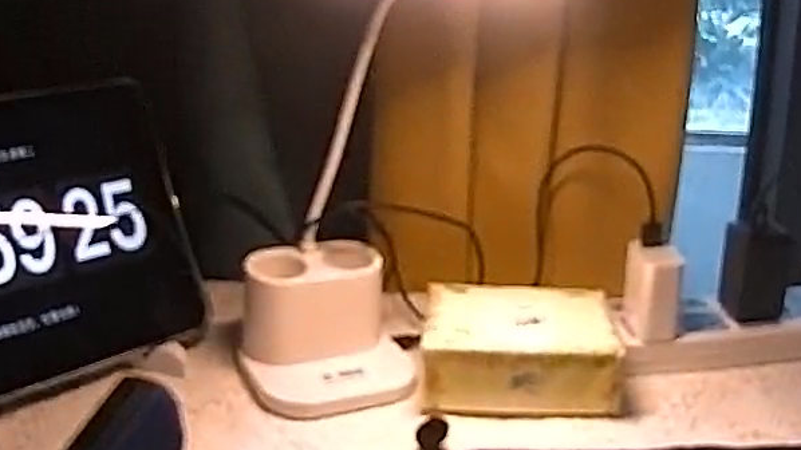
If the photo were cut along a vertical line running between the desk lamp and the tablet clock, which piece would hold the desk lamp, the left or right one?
Right
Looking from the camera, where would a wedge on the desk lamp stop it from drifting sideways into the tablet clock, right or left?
Left
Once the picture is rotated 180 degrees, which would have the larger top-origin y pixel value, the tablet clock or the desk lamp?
The tablet clock
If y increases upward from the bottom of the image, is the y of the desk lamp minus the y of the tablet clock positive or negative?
Negative
